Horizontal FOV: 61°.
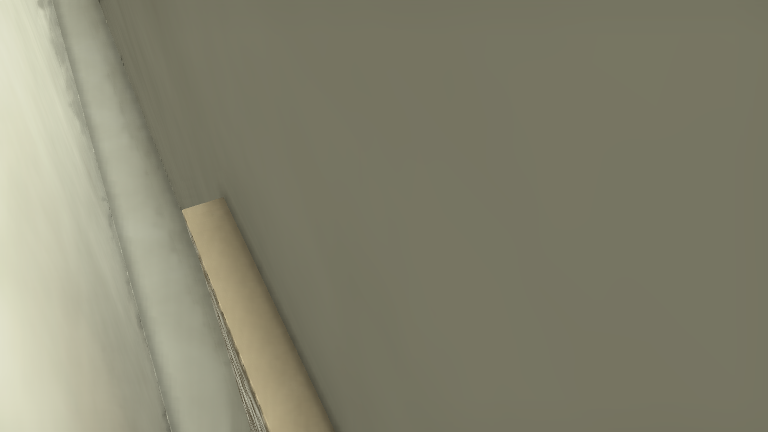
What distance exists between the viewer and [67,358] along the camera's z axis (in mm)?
637

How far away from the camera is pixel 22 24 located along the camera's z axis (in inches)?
52.38

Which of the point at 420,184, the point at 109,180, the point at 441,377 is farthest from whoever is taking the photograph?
the point at 109,180

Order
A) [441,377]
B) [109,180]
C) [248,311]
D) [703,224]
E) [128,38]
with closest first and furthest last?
1. [703,224]
2. [441,377]
3. [248,311]
4. [128,38]
5. [109,180]

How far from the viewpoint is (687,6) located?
97 mm

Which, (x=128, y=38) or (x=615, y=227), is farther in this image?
(x=128, y=38)

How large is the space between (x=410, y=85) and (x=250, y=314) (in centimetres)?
49.4

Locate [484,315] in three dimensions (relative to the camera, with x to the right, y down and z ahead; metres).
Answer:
(0.031, 0.030, 0.199)

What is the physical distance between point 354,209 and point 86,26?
3077mm

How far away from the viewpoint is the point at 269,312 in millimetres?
649

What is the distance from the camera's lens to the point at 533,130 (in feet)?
0.471

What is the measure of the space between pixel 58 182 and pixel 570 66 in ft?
3.479

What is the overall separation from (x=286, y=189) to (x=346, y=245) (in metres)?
0.107

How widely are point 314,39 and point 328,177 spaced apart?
0.072m

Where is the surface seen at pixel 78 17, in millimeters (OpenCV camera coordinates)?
(-1404, -912, 3000)

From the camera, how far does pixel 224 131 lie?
0.590 m

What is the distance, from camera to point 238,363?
0.680 meters

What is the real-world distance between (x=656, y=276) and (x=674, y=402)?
0.027 metres

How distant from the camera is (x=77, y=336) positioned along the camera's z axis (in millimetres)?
732

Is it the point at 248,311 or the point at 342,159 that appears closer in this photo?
the point at 342,159

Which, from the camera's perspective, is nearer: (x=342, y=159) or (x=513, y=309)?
(x=513, y=309)

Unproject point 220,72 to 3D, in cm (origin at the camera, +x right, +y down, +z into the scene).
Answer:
(-12.7, -11.1, 50.6)

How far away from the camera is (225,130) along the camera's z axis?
58.2 cm
